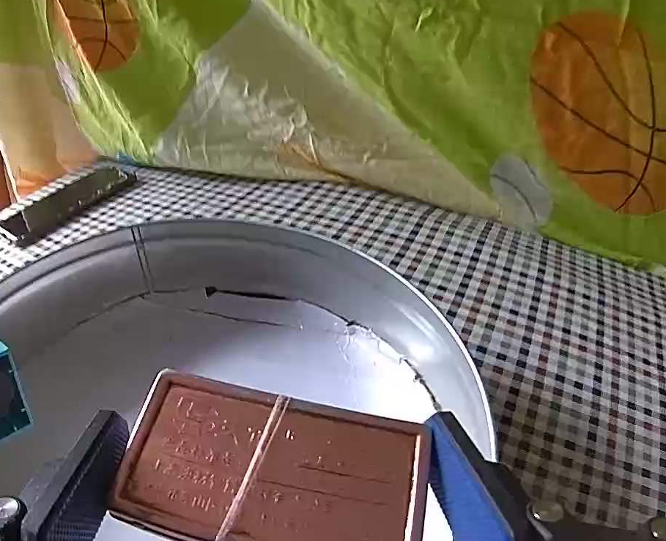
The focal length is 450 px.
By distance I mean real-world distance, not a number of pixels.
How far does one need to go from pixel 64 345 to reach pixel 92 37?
35.0cm

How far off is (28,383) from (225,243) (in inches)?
6.01

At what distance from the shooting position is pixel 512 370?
0.26 metres

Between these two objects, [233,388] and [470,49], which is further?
[470,49]

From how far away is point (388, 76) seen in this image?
13.83 inches

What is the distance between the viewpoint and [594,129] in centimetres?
29.9

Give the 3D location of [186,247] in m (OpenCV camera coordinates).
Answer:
(-0.092, -0.015, 0.273)

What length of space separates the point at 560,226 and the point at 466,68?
164mm

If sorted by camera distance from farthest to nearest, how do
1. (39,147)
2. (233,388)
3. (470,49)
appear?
(39,147) → (470,49) → (233,388)

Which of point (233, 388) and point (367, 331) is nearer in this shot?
point (233, 388)

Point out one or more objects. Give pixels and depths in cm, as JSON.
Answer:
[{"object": "brown case", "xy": [275, 479], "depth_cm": 9.3}]

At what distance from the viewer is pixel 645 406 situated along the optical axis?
23.2cm

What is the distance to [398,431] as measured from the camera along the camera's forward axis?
0.10 metres

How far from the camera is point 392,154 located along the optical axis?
40.5cm

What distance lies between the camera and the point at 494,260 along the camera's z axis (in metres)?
0.35

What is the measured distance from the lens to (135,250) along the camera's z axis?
0.27m

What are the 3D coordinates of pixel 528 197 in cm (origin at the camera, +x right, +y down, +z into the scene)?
(17.6, -6.6, 37.3)

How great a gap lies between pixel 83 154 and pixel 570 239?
591 millimetres
